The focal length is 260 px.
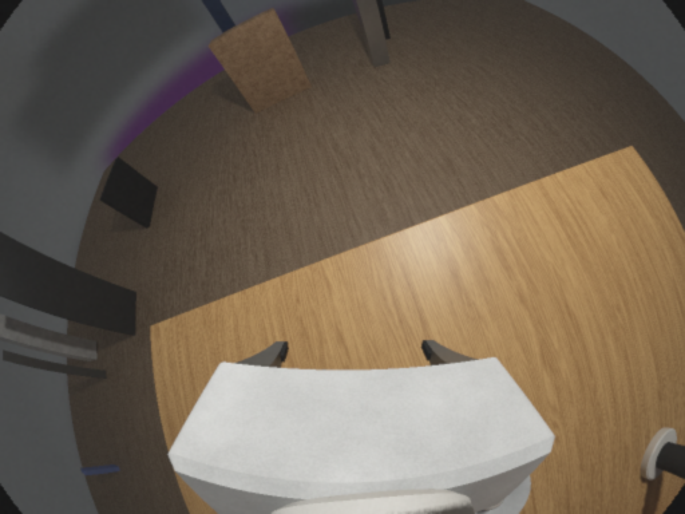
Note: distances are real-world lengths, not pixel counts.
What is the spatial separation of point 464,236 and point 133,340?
2.331 m

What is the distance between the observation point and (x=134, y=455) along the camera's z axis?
114.3 centimetres

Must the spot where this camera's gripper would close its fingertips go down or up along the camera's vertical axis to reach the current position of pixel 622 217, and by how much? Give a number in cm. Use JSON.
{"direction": "up", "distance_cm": 12.3}

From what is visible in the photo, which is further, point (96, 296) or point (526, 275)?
point (96, 296)

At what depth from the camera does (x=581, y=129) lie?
109.4 centimetres

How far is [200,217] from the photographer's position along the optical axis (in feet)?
5.560

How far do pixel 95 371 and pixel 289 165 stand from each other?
2.569 metres

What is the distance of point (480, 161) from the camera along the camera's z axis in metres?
1.231

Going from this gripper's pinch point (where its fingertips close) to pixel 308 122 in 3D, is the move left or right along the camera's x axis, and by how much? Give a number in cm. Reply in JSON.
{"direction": "left", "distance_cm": 26.5}

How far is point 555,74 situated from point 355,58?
1.967 meters

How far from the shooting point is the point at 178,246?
166.3 cm

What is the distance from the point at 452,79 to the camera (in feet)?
5.029

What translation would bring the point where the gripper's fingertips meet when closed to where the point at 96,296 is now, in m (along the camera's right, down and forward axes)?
(-1.835, 0.236, 1.101)

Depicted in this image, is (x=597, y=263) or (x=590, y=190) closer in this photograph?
(x=597, y=263)

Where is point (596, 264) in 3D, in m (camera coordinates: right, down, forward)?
(0.363, 0.011, 0.237)

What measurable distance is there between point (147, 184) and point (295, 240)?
191.5cm

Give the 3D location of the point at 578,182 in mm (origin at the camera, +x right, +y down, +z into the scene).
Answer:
(389, -122, 280)

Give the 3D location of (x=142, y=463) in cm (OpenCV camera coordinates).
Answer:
(-161.0, 166.3, 110.3)

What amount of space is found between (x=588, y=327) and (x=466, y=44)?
2798mm

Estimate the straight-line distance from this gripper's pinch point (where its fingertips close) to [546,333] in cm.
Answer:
26.1

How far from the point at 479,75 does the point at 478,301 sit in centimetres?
216.0

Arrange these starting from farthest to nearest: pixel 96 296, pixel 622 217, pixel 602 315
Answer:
pixel 96 296 > pixel 622 217 > pixel 602 315

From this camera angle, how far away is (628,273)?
0.688 feet

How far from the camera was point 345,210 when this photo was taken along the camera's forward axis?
1.348 m

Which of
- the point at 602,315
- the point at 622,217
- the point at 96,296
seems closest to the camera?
the point at 602,315

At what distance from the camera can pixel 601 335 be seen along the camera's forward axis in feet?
0.671
